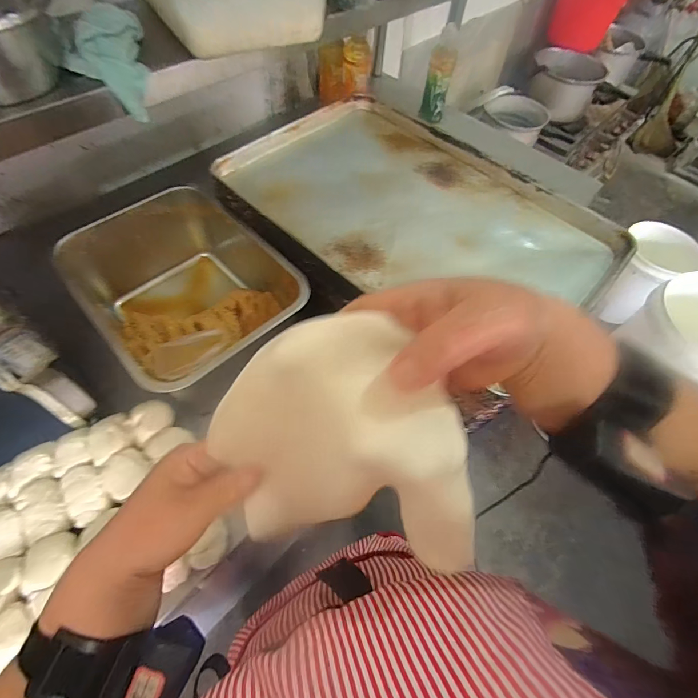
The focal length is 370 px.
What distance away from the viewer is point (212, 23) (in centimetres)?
52.8

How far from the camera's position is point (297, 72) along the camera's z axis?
1028 millimetres

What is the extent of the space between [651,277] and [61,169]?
1890mm

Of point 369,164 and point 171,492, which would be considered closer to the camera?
point 171,492

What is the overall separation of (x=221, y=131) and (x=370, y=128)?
18.93 inches

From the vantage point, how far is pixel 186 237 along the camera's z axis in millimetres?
688

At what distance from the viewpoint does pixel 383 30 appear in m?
1.08

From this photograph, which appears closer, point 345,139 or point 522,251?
point 522,251

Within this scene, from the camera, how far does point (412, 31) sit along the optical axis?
1.22m

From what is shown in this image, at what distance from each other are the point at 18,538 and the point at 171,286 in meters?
0.44

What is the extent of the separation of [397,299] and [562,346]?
0.10 meters

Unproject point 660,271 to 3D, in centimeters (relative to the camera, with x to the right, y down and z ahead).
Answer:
(120.1, -29.9, 141.0)

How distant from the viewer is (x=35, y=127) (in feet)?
2.18

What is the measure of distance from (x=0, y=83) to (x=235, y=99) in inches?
22.72

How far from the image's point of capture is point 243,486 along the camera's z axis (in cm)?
24.3

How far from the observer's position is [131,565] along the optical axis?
0.24 meters

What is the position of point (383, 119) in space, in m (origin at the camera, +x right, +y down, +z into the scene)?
(0.069, -0.461, 0.731)

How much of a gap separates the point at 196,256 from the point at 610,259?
0.74 meters

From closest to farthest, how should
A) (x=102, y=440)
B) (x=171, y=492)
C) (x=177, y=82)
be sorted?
(x=171, y=492), (x=102, y=440), (x=177, y=82)

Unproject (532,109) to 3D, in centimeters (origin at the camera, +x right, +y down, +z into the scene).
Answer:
(76.3, -99.9, 152.2)

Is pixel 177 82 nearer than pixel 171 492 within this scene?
No

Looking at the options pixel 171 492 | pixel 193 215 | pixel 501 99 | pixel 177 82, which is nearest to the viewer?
pixel 171 492

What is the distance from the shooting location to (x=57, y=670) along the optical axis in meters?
0.22
